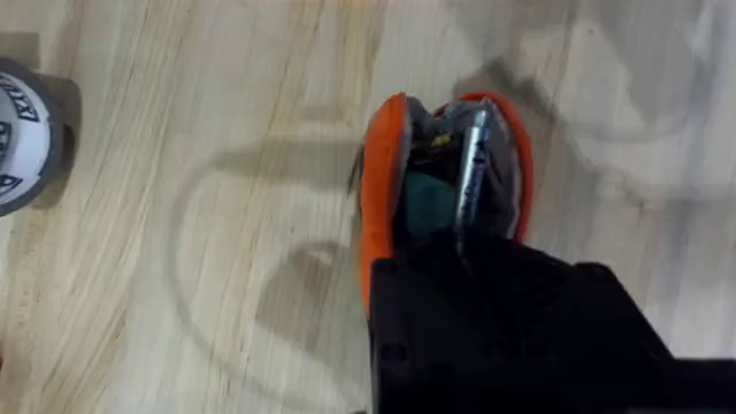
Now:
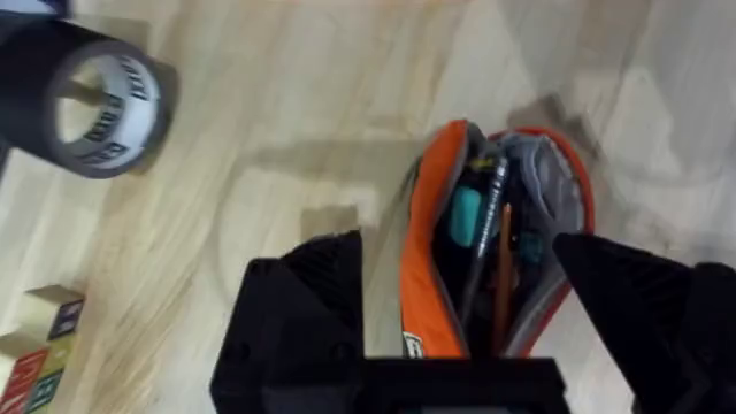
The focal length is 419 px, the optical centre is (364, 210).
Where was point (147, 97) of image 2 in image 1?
[37, 117]
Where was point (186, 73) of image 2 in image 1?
[87, 85]
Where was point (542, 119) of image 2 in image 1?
[489, 86]
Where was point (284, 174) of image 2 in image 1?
[215, 185]
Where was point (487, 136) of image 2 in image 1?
[430, 110]
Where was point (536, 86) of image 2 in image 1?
[480, 53]
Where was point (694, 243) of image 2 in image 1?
[668, 198]
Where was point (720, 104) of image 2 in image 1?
[674, 48]
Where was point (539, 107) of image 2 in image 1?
[486, 75]
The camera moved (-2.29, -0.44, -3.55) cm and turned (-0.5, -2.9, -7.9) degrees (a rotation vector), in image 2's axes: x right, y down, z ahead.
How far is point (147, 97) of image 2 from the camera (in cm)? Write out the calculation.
In image 1: (37, 117)
Lens distortion: small
Corrected for the turn = (37, 117) rotated by (0.5, 2.9, 7.9) degrees = (84, 75)
Parallax in x = 84 − 147 = -63 px
Pixels from centre = 84 − 364 = -280 px
Depth = (focal length × move right − pixels from centre × move ahead) / parallax = (419 × (-2.29) − (-280) × (-3.55)) / (-63) = (-959.51 − 994) / (-63) = -1953.51 / (-63) = 31.0 cm
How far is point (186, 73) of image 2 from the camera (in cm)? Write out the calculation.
In image 1: (87, 85)
Lens distortion: small
Corrected for the turn = (87, 85) rotated by (0.5, 2.9, 7.9) degrees = (135, 50)
Parallax in x = 135 − 186 = -51 px
Pixels from centre = 135 − 364 = -229 px
Depth = (focal length × move right − pixels from centre × move ahead) / parallax = (419 × (-2.29) − (-229) × (-3.55)) / (-51) = (-959.51 − 812.95) / (-51) = -1772.46 / (-51) = 34.8 cm
